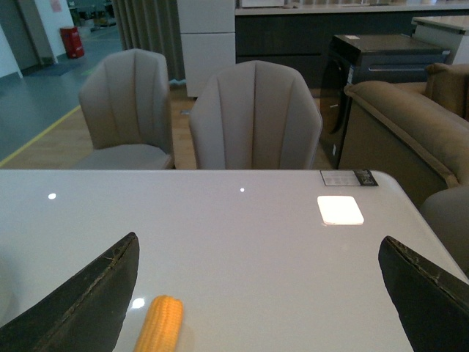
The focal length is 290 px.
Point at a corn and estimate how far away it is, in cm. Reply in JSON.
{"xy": [159, 325], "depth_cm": 37.8}
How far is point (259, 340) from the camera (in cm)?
42.2
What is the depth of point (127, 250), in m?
0.089
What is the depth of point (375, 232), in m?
0.624
